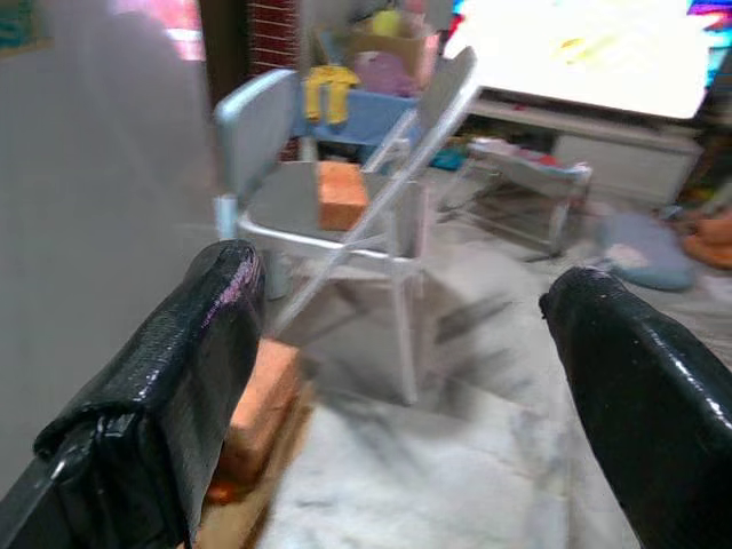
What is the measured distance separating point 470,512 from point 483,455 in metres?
0.14

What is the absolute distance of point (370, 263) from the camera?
92.1 cm

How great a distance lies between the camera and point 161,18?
1.666 feet

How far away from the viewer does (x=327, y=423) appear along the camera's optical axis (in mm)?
1044

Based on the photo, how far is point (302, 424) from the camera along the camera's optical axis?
1025 millimetres

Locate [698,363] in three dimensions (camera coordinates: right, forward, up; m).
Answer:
(0.046, 0.064, -0.013)

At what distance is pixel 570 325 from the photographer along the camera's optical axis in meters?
0.09

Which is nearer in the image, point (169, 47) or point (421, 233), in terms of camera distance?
point (169, 47)

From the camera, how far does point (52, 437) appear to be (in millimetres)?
59

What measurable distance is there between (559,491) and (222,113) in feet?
3.29

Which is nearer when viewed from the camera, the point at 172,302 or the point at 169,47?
the point at 172,302

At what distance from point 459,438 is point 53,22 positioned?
3.284ft

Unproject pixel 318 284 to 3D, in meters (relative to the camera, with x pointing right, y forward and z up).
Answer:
(-0.095, 0.938, -0.028)

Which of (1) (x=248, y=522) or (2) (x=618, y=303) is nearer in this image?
(2) (x=618, y=303)

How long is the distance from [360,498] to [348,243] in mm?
506

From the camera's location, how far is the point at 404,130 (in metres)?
1.15

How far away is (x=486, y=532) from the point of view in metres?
0.88
